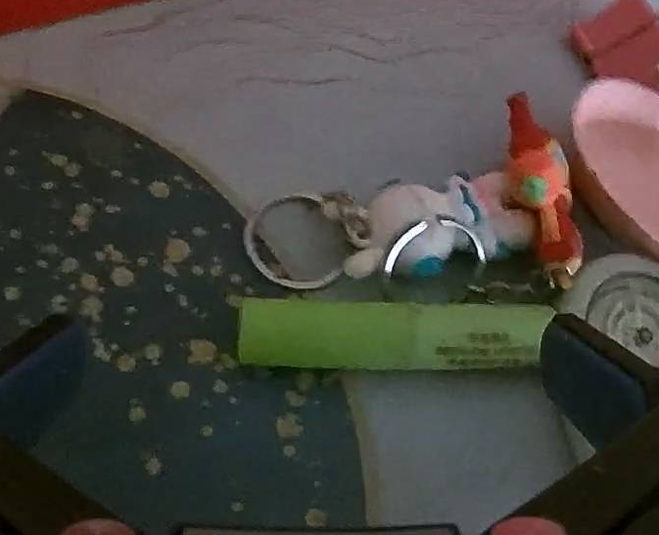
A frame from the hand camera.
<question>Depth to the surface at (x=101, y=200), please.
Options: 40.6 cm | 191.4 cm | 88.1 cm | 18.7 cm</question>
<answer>18.7 cm</answer>
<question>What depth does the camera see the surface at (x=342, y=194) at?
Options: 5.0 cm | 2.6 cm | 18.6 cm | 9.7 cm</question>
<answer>18.6 cm</answer>
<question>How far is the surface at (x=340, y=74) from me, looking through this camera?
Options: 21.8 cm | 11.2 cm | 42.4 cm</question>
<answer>21.8 cm</answer>
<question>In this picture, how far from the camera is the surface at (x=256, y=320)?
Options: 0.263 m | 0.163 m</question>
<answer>0.163 m</answer>
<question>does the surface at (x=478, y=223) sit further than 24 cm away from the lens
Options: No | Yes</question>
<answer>No</answer>
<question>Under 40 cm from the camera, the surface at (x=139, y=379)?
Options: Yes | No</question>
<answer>Yes</answer>
